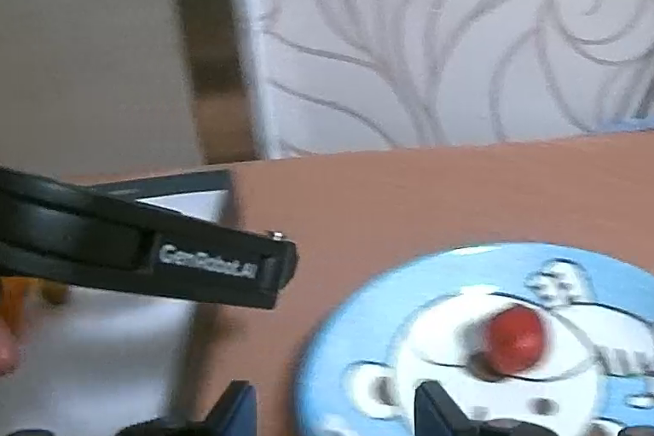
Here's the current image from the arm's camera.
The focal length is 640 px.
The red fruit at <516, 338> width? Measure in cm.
around 3 centimetres
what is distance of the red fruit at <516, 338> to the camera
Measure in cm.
around 29 centimetres
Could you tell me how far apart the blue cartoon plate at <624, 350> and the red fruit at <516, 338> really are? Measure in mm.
around 66 millimetres
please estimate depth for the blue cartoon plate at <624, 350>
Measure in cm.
around 30 centimetres
